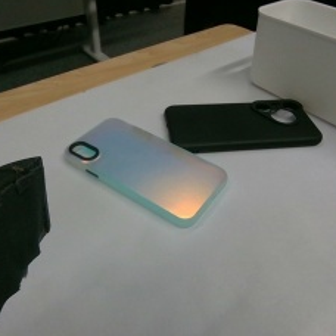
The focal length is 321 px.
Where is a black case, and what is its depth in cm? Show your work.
Pixel: (240, 124)
Edge pixels: (166, 130), (312, 121)
Span in pixels = √((312 - 166)² + (130 - 121)²) = 146 px
Real span ≈ 16.3 cm
Depth = focal length × real span / span in pixels = 321 × 16.3 / 146 = 35.8 cm
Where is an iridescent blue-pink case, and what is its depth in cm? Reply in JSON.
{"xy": [149, 171], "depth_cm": 29.0}
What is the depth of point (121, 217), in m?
0.26
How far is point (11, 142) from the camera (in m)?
0.32
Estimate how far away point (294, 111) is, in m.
0.37
